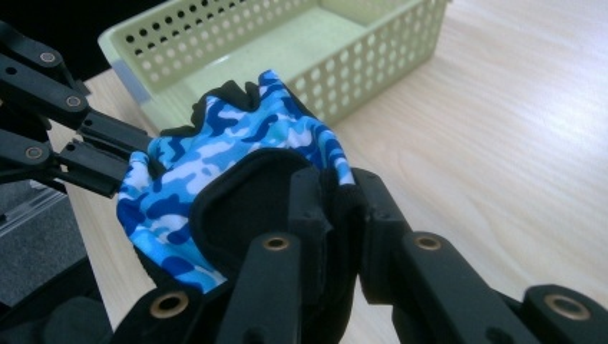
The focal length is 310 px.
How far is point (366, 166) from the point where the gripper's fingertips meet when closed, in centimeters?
16.2

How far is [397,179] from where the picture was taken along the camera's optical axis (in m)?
0.256

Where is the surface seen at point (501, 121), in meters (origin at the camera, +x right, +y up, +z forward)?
(0.176, 0.045, 0.275)

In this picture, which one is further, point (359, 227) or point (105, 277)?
point (105, 277)

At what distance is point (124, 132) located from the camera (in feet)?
0.449

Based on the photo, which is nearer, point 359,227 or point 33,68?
point 359,227

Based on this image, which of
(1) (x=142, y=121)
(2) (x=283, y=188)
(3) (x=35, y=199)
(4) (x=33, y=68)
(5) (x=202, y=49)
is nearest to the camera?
(2) (x=283, y=188)

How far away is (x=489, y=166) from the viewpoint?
0.250m

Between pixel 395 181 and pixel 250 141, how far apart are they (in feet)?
0.578

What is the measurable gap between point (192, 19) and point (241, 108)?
29.3 cm

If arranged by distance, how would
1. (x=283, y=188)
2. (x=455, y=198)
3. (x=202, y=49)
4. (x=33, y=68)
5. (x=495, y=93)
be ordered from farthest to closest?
(x=202, y=49) > (x=495, y=93) > (x=455, y=198) > (x=33, y=68) > (x=283, y=188)

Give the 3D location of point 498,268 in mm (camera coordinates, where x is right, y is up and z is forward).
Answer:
(129, -64, 205)

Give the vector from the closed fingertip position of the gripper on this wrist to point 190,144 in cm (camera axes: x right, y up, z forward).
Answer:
(-5.1, 1.7, 0.2)

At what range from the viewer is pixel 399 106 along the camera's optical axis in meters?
0.303

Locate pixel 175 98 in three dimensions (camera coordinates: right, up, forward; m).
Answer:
(-0.149, 0.086, 0.363)

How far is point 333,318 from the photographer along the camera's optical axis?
0.091 meters

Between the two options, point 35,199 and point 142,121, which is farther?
point 35,199

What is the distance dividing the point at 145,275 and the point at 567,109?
38.0cm

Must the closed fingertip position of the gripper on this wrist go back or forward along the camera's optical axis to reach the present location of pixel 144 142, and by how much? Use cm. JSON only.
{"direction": "forward", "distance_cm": 2.8}

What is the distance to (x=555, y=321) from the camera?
49 mm

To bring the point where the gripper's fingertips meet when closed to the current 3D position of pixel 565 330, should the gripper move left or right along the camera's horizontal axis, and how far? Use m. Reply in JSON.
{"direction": "right", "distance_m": 0.031}

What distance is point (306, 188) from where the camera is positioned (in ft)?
0.278

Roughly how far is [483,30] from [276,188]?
0.373m

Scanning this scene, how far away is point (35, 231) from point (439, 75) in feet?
4.445

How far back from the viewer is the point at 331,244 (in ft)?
0.272

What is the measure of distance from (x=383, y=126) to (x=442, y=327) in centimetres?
25.7

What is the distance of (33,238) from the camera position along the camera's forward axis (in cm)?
106.6
